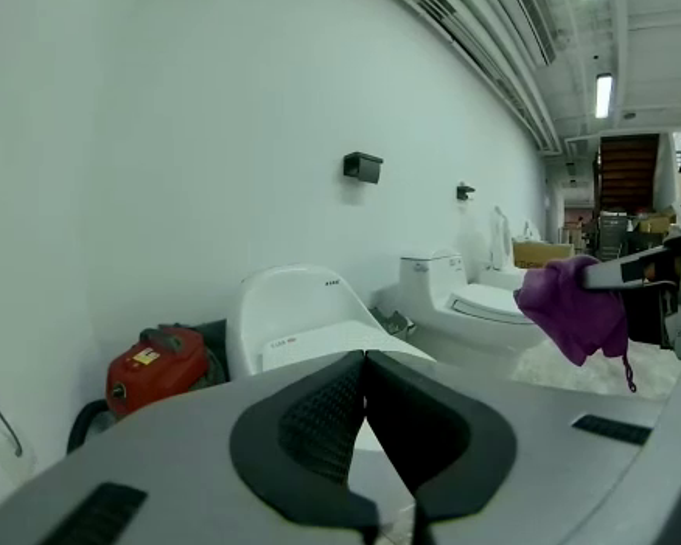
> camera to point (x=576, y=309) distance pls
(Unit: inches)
It's 7.9in away.
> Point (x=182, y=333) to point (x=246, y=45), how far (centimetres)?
Roughly 113.6cm.
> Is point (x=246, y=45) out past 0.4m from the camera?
Yes
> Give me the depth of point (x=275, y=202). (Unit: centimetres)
Maybe 94.3cm.
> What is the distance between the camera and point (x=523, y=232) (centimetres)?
It's 308.9cm away.
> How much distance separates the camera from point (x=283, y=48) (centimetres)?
Depth: 78.4cm.
